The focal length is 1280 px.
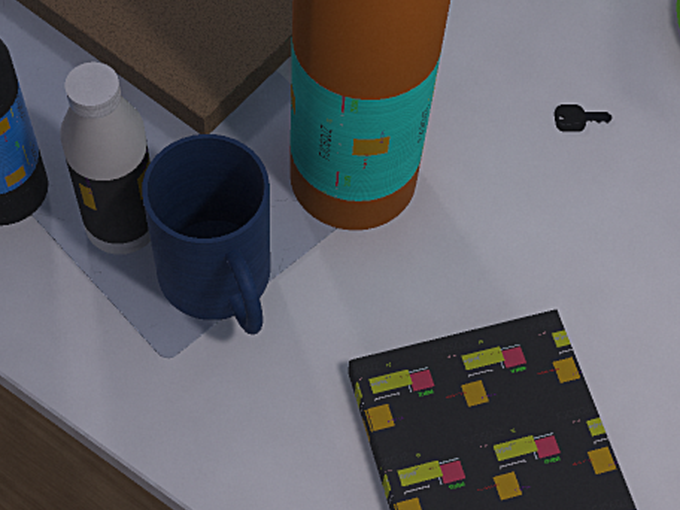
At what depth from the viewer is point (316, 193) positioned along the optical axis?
0.835m

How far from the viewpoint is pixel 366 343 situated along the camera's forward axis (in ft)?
2.713

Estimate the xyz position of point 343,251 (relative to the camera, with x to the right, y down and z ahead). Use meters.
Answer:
(0.002, -0.003, 0.857)

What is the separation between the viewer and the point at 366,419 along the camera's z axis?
78.8 centimetres

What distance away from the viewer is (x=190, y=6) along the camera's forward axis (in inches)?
35.95

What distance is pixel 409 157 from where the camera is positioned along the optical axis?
804 mm

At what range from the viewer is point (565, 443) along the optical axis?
0.780 metres

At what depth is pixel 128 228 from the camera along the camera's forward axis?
819 mm

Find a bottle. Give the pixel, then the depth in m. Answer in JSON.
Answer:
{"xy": [367, 33], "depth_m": 0.671}

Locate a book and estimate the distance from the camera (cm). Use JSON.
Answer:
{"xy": [509, 498], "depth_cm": 76.2}

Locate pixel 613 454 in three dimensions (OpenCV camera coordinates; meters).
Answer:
(0.166, 0.121, 0.778)

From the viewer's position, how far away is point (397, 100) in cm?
73.2
